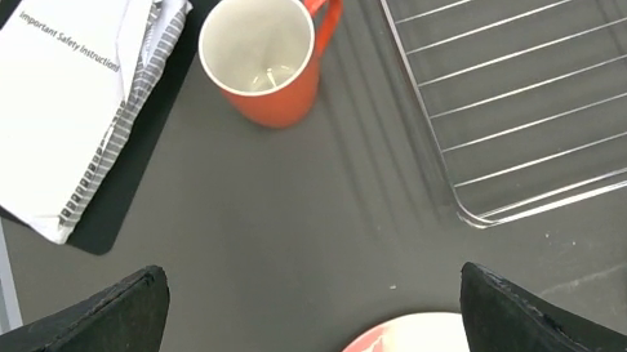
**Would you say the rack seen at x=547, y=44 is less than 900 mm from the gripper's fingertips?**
Yes

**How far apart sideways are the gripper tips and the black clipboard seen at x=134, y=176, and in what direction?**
Left by 16.0 cm

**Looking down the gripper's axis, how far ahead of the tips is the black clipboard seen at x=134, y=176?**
23.4 cm

